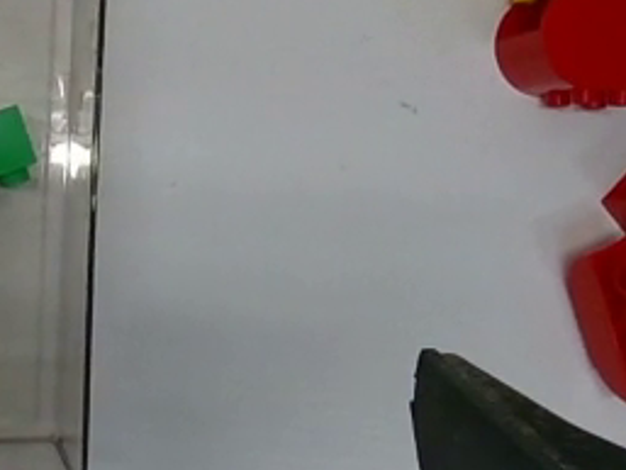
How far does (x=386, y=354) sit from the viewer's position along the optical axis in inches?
14.62

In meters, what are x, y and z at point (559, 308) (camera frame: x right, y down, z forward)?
(0.097, 0.029, 0.397)

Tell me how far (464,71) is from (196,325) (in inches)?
5.56

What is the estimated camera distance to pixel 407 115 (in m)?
0.37

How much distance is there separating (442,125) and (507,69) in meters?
0.03

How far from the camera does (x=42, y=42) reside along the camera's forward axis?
32.1 cm

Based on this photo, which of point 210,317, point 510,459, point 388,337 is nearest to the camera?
point 510,459

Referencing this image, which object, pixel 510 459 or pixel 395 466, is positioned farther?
pixel 395 466

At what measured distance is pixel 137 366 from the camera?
0.34 m

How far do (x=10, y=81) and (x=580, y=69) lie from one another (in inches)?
7.94

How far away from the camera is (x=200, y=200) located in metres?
0.34

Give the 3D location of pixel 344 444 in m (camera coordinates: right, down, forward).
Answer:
(0.011, 0.080, 0.367)

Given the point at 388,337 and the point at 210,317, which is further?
the point at 388,337

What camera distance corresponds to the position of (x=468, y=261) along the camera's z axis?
1.253ft

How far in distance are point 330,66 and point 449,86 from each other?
49 mm

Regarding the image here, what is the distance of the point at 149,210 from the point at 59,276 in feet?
0.13

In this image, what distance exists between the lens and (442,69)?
374 millimetres

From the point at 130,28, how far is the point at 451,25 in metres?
0.12

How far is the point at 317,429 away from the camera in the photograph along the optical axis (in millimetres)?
363

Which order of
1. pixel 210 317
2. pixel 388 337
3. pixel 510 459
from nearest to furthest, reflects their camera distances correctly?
pixel 510 459
pixel 210 317
pixel 388 337

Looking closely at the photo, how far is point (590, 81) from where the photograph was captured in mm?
360

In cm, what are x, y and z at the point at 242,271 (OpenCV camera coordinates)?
(-2.6, 1.3, 35.0)

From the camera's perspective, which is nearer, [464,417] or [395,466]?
[464,417]
